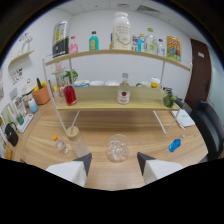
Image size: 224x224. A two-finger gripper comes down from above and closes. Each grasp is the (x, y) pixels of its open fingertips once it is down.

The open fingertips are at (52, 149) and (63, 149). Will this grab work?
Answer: No

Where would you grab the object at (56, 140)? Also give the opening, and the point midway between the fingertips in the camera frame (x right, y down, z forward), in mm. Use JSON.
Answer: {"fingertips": [[52, 149], [65, 136]], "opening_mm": 78, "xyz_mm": [-192, 109, 260]}

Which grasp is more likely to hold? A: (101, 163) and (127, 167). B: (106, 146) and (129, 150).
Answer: B

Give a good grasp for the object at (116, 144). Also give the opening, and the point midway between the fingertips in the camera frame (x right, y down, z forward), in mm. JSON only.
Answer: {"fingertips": [[104, 147], [131, 149]], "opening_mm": 89, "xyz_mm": [20, 121, 276]}

